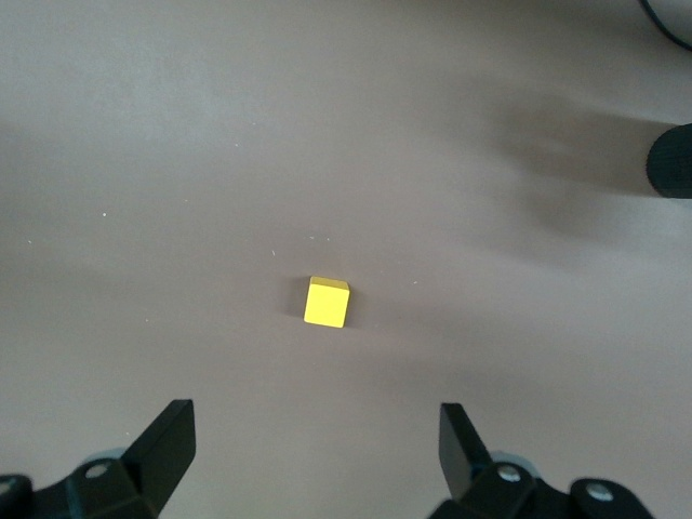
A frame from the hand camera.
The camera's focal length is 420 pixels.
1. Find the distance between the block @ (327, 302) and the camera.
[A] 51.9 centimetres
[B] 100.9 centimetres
A
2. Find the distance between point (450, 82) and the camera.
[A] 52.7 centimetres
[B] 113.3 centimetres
A
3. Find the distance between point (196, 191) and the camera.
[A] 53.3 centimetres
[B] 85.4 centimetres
A
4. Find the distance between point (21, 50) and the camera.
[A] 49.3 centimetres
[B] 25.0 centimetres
A
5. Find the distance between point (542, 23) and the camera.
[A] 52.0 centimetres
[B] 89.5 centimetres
A
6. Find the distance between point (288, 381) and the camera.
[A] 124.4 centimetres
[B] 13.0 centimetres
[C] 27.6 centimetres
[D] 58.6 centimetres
D
